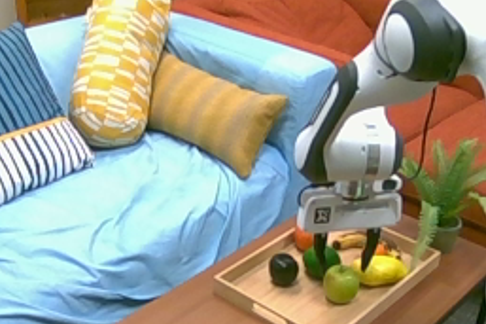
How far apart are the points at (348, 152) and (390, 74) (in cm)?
19.7
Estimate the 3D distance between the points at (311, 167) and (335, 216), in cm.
18.8
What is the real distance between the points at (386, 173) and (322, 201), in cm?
15.5
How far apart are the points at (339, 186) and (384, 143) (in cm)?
15.5
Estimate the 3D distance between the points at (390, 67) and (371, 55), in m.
0.04
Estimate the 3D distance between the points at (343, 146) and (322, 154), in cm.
4.0
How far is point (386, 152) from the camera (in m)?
1.23
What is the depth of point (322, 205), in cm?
138.5
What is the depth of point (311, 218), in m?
1.39
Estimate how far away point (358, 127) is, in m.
1.24
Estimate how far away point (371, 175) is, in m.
1.26
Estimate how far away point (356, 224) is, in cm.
141.7
